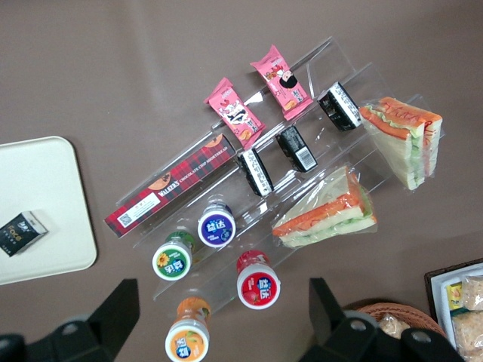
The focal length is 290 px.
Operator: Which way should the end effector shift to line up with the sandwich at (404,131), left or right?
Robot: right
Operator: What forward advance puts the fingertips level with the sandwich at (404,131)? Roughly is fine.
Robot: roughly 8 in
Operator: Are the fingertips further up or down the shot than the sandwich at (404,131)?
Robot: down
